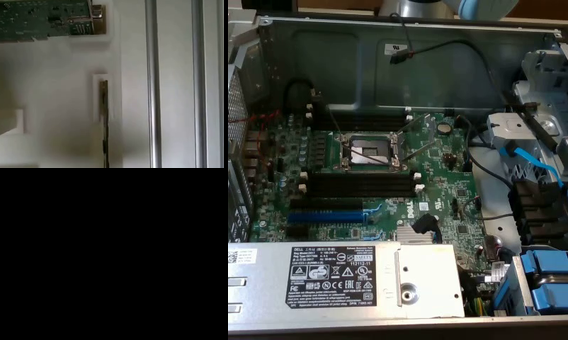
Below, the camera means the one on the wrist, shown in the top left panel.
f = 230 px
| closer to viewer the ram at 104,134 vs the green expansion card at 1,19 | green expansion card |
| camera-to-white holder tray at 60,128 distance (metres) | 0.185 |
| range to the surface at 206,131 (metres) | 0.206 |
| true distance the green expansion card at 1,19 to the surface at 27,77 (metres) | 0.063 |
| camera range to the surface at 125,51 (metres) | 0.200 |
| the surface at 44,0 depth (from camera) (metres) | 0.112 |
